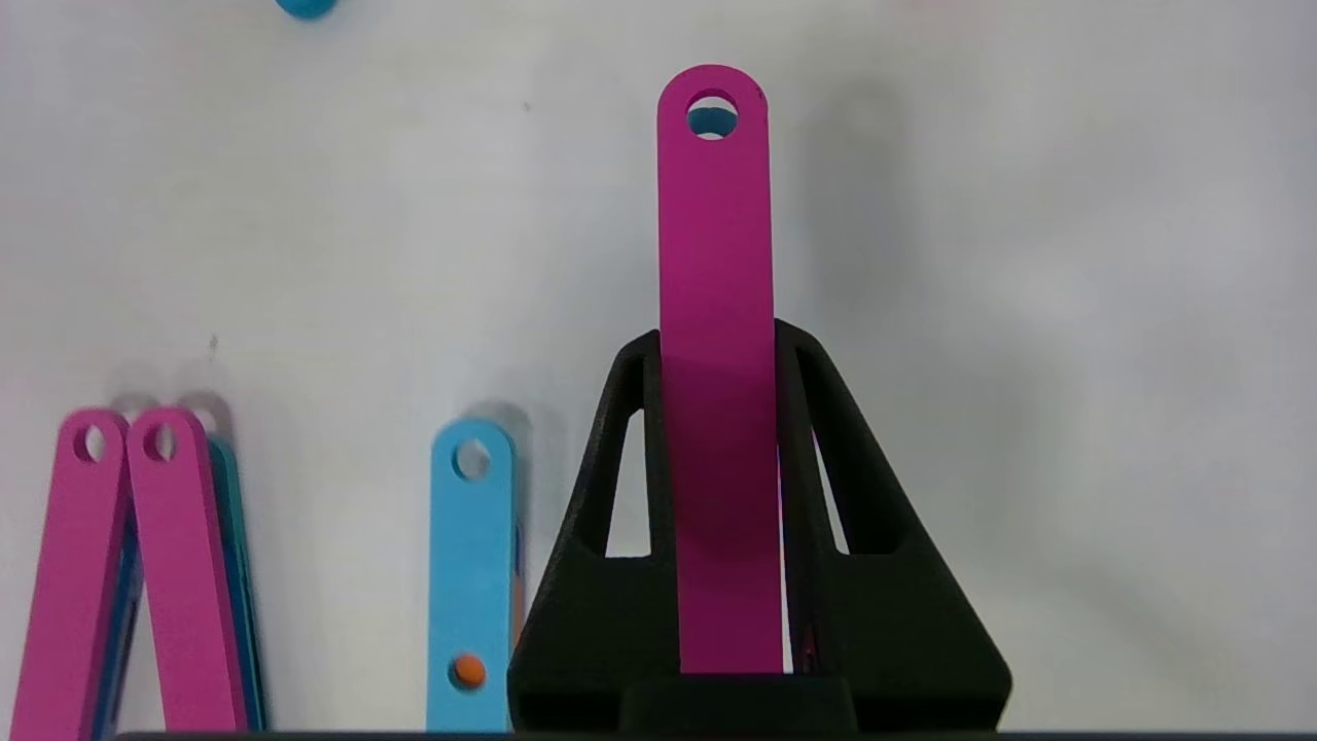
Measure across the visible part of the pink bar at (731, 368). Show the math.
True size ≈ 2.0 cm
Opposite edges: (661, 371), (774, 367)
Size in pixels = √((774 - 661)² + (371 - 367)²) = 113 px
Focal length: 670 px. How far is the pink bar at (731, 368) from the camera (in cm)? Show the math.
Depth = focal length · true size / size in pixels = 670 · 2.0 / 113 = 11.9 cm
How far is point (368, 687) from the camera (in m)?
0.170
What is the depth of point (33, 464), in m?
0.184
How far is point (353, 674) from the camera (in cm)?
17.0
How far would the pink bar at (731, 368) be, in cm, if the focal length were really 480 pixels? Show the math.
Depth = focal length · true size / size in pixels = 480 · 2.0 / 113 = 8.5 cm
